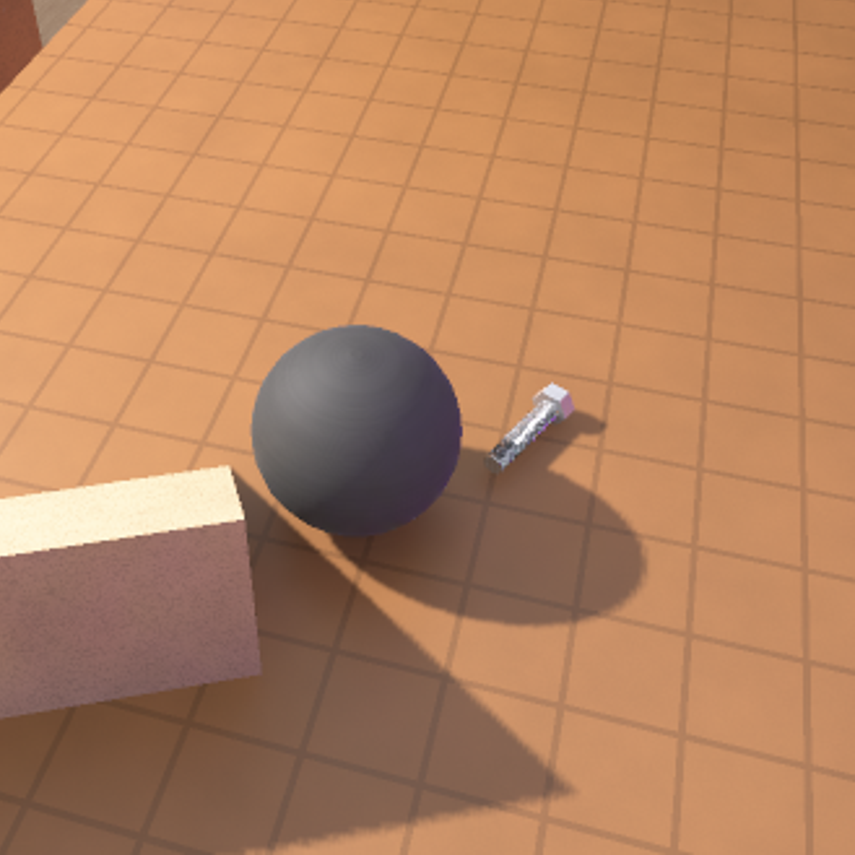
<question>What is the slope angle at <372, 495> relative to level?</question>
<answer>Roughly 79 degrees.</answer>
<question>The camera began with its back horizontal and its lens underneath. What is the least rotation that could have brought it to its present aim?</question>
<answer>Roughly 43 degrees.</answer>
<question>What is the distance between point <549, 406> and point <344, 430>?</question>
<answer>Roughly 103 mm.</answer>
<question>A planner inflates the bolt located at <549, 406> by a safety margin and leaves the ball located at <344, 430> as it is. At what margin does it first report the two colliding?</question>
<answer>Roughly 19 mm.</answer>
